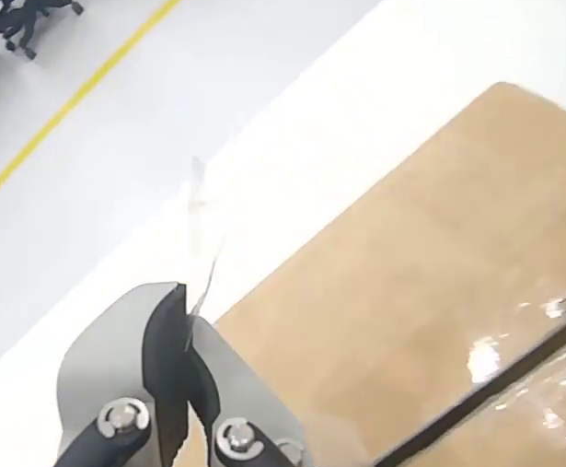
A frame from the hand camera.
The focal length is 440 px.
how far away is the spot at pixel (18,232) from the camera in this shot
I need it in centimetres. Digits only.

177.4

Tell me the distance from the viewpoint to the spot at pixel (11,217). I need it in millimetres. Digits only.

1850

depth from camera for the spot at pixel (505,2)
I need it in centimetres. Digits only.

53.9

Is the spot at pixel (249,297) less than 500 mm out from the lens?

Yes

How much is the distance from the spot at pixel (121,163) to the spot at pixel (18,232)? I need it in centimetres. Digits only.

57.2

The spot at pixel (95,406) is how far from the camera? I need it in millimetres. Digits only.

88

